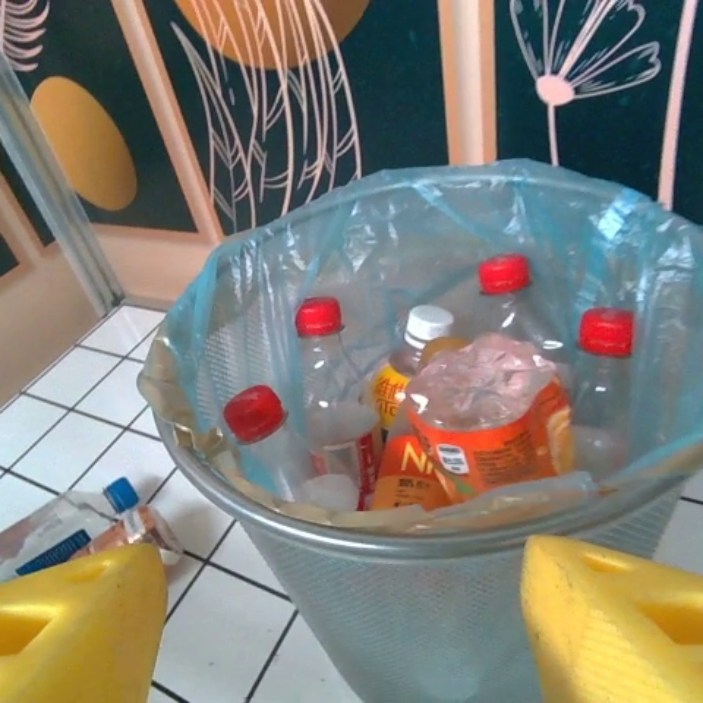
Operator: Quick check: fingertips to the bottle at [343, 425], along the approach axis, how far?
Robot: about 0.239 metres
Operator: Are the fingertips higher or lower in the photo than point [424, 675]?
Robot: higher
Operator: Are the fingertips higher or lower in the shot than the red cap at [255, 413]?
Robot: lower
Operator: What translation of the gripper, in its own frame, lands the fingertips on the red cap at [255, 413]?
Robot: left by 0.040 metres / down by 0.089 metres / forward by 0.189 metres
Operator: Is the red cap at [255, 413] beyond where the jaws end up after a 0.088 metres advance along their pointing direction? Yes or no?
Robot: yes
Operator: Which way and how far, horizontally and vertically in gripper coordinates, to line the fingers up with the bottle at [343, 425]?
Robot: right by 0.007 metres / down by 0.128 metres
